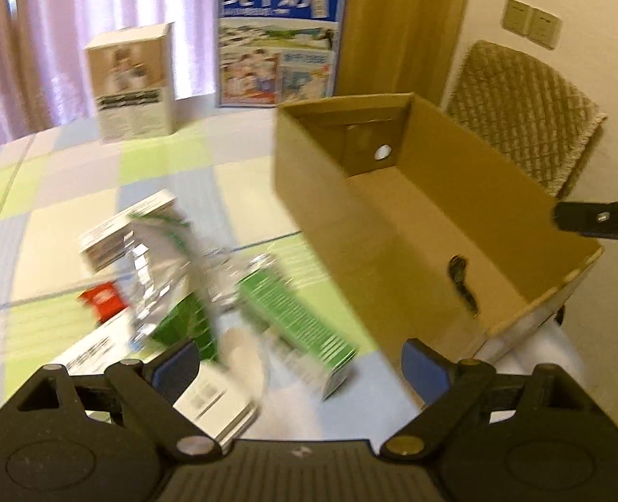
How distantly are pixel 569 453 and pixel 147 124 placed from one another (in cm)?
63.1

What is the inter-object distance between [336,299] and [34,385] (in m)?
0.310

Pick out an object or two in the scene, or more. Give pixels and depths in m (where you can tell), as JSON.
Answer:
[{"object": "black cable", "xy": [468, 297]}, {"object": "silvery pouch", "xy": [155, 268], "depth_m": 0.315}, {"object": "cardboard box", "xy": [447, 239], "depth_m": 0.443}, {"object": "green carton", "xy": [298, 321], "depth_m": 0.276}, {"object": "small red packet", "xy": [104, 299], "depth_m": 0.310}, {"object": "checked tablecloth", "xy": [44, 201], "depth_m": 0.422}]

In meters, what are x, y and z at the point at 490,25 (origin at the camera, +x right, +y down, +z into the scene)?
(0.495, -0.617, 0.746)

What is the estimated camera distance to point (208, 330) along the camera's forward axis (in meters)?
0.301

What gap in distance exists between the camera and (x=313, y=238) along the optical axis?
1.281ft

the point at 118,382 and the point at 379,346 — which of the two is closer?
the point at 118,382

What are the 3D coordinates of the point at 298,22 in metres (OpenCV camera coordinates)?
(-0.016, -0.396, 0.532)

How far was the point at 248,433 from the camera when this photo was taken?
0.257 m

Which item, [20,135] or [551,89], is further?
[20,135]

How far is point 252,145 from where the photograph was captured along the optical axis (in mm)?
553

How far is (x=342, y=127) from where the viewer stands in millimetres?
444

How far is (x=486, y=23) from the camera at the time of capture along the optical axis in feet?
2.469

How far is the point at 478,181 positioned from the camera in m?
0.404

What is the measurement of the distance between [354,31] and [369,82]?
0.508ft

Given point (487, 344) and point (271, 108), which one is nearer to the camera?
point (487, 344)

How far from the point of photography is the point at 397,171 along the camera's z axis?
0.537m

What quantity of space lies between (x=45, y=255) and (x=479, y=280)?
531 millimetres
